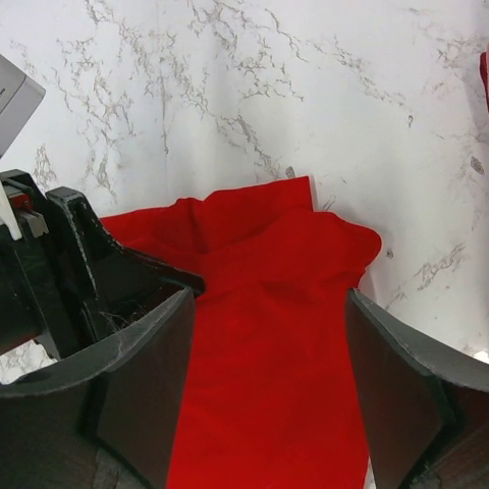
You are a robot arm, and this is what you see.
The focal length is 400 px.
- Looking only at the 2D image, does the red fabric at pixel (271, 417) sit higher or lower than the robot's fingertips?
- lower
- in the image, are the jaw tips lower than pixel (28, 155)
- yes
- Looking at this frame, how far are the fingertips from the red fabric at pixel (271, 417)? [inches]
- 5.3 inches
